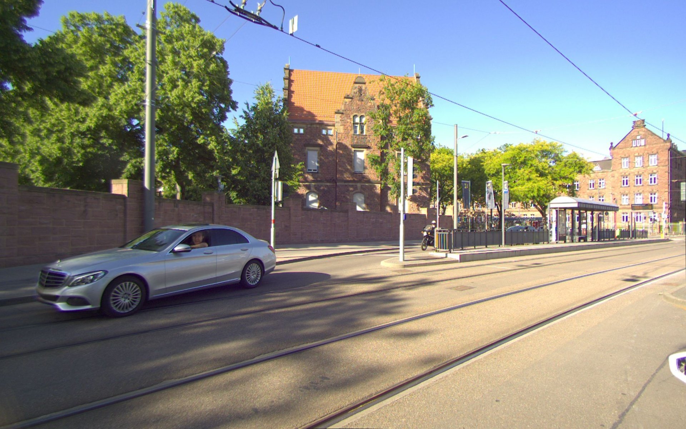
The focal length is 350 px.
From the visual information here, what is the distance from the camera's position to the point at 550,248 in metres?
19.4

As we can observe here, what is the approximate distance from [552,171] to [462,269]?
146 feet

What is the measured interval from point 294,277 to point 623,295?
7.43 meters

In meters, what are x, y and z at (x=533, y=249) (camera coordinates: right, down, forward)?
(9.72, 1.61, 18.17)

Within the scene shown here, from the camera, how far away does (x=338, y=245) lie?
761 inches

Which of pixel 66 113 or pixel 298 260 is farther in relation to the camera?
pixel 66 113

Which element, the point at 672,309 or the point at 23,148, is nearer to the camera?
the point at 672,309

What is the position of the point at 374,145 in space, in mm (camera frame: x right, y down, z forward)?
(3342, -7945, 40772)

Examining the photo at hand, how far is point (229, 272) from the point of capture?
301 inches

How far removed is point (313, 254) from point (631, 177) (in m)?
87.7

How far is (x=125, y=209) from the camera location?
12749 mm

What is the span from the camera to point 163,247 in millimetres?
6805

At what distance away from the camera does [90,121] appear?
1023 inches

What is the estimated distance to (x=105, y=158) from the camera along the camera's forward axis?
114 ft

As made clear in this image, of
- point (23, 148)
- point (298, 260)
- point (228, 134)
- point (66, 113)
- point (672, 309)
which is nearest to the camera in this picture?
point (672, 309)

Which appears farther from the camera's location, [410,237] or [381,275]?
[410,237]

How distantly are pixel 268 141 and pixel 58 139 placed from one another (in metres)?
19.1

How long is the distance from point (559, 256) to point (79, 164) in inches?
1489

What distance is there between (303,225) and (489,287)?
14.8 m

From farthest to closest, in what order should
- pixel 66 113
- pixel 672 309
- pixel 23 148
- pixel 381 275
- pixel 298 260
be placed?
pixel 23 148 > pixel 66 113 > pixel 298 260 > pixel 381 275 > pixel 672 309

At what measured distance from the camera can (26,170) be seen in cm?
3281

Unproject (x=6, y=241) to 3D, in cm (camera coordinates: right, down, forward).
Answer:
(-903, 64, 938)

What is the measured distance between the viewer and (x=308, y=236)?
860 inches
